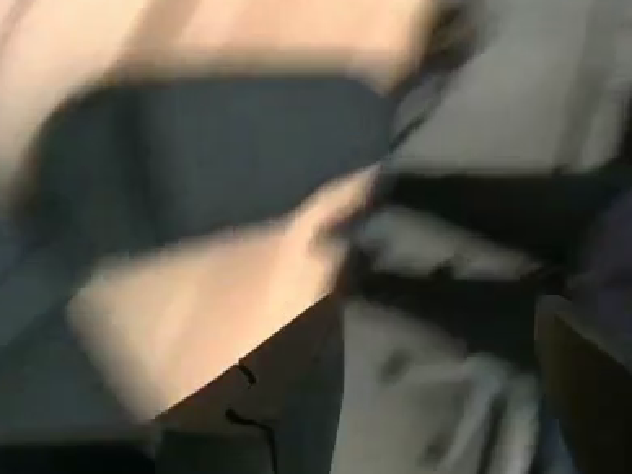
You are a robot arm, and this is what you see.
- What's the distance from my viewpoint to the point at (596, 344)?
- 75 mm
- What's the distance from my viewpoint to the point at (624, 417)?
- 68 mm
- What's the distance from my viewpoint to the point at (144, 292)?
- 305 mm
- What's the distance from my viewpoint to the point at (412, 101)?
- 402 mm
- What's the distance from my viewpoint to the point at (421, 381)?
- 1442 mm
